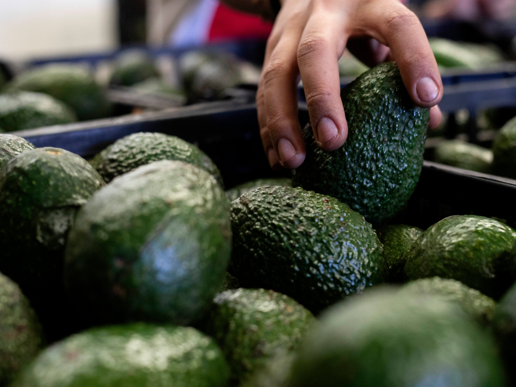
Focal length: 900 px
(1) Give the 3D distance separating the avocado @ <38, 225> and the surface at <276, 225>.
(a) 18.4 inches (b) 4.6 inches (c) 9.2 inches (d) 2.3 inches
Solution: b
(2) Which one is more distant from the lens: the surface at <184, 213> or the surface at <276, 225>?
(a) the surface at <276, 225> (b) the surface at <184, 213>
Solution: a
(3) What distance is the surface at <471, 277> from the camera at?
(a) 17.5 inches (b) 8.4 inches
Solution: a
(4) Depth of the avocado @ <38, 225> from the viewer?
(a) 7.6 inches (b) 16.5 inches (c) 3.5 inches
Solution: b
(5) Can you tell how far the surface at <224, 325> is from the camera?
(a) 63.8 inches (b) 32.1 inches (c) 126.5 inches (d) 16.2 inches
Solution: d
